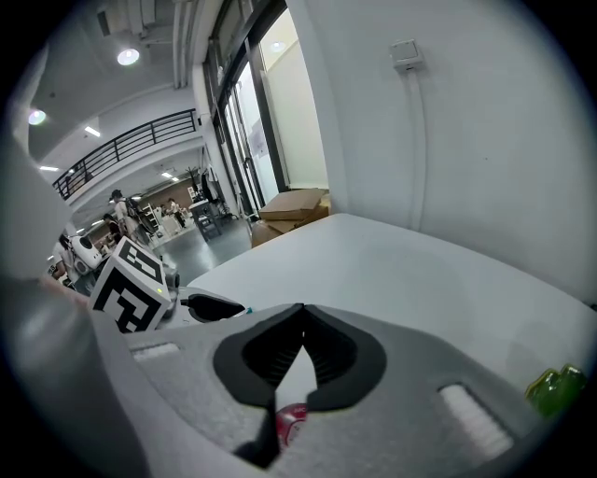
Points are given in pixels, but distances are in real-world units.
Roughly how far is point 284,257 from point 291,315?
287 millimetres

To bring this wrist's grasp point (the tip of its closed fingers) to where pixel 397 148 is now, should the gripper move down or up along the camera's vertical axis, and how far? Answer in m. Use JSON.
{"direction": "up", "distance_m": 0.317}

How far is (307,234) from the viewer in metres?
0.456

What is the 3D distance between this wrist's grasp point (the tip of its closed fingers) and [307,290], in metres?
0.160

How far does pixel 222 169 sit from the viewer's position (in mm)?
3081

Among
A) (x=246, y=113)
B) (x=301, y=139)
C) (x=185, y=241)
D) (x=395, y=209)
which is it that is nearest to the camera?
(x=395, y=209)

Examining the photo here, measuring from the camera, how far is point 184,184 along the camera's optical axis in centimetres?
351.4

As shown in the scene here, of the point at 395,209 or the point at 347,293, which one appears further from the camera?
the point at 395,209

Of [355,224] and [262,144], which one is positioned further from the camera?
[262,144]

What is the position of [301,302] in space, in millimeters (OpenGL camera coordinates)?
(1, -118, -236)

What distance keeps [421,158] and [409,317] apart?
1.350 feet

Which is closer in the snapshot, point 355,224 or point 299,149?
point 355,224

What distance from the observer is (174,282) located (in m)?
0.124

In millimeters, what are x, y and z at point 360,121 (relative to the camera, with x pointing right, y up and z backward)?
(200, 386, -381)

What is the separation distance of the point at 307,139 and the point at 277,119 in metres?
0.495

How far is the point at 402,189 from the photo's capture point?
15.14 inches

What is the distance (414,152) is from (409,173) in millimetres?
64

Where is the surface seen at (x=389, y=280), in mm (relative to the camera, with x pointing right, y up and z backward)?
(160, -82, -227)

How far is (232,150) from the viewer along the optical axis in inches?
93.02

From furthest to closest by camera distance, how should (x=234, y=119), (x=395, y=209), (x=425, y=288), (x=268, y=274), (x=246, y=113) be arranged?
(x=234, y=119) > (x=246, y=113) > (x=395, y=209) > (x=268, y=274) > (x=425, y=288)

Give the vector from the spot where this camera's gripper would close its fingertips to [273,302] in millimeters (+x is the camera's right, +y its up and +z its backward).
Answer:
(-44, -72, -138)

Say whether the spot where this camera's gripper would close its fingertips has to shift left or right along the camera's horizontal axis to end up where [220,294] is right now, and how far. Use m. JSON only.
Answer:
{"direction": "left", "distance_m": 0.178}

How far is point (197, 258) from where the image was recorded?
2172 mm

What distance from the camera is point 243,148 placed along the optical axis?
6.096 feet

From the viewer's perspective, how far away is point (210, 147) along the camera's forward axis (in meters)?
2.753

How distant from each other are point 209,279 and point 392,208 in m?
0.620

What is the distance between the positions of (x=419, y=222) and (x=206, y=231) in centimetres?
343.0
